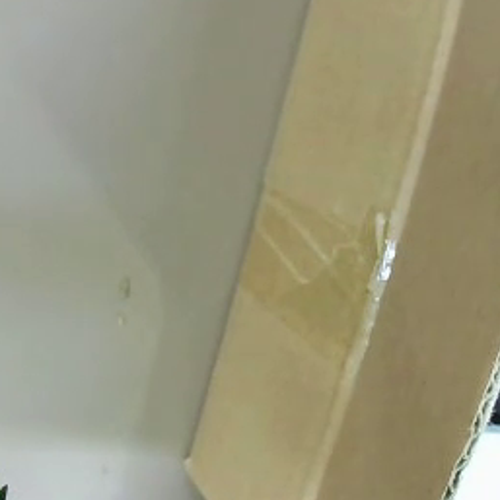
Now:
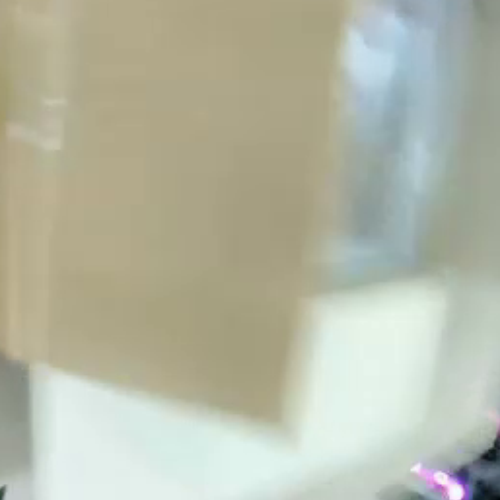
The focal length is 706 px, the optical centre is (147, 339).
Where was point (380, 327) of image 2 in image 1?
out of view
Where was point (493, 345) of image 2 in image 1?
out of view
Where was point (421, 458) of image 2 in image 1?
out of view
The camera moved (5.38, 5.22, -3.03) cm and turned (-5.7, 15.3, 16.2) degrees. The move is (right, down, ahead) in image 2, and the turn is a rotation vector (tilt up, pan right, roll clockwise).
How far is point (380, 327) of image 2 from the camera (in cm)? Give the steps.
In image 1: out of view, so can't triangulate
Estimated depth: about 46.3 cm
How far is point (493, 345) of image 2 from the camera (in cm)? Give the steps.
In image 1: out of view, so can't triangulate
Estimated depth: about 86.1 cm
